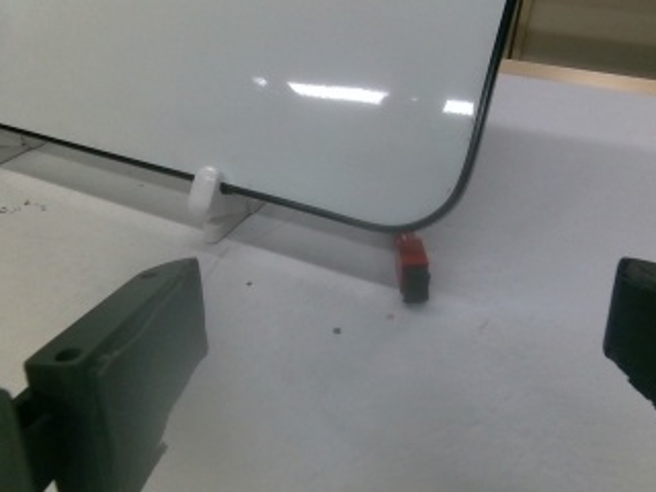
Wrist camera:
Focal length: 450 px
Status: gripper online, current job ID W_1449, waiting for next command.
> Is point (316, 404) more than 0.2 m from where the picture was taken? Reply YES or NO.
NO
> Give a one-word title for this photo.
Workspace
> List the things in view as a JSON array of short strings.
["glossy white panel with a dark edge", "small white support", "small red and black block", "two dark gripper fingers", "white surface"]
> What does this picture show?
Two dark gripper fingers reach over a white surface towards a small red and black block near the rounded corner of a glossy white panel with a dark edge.
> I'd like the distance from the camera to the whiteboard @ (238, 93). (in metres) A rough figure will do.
I'd say 0.20 m.
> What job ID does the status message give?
The job ID is W_1449.
